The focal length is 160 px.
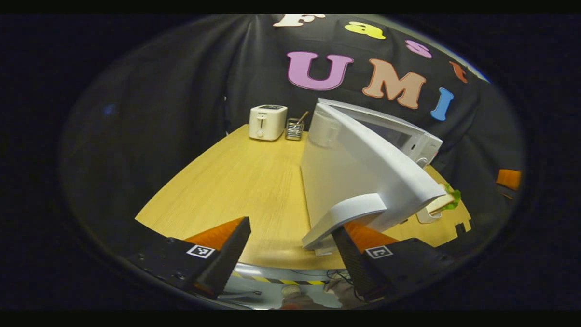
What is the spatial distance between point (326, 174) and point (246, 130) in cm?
56.2

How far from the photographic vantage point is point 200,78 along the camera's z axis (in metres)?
0.473

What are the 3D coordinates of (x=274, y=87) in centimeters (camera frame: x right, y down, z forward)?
(-8.2, -43.3, 68.1)

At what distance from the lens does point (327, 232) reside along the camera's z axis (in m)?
0.139

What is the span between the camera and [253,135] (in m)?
0.594

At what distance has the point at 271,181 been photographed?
39.9 cm

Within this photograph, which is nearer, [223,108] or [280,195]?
[280,195]

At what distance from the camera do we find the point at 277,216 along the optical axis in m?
0.302

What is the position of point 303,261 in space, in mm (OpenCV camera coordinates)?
(22, 191, 215)

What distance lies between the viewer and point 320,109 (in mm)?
317

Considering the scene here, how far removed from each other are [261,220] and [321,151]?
0.638 feet

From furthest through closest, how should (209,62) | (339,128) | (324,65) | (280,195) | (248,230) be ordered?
(324,65)
(209,62)
(280,195)
(339,128)
(248,230)

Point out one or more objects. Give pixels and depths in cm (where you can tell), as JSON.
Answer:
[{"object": "white toaster", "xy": [267, 122], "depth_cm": 55.5}, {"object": "small wire basket", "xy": [294, 129]}, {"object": "door", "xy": [369, 181], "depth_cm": 13.5}, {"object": "sandwich", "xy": [446, 201]}]

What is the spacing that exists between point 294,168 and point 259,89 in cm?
52.2

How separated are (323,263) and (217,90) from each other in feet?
2.772

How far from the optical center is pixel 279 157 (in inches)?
20.63

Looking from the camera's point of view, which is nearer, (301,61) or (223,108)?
(301,61)

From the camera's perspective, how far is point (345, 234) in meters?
0.105
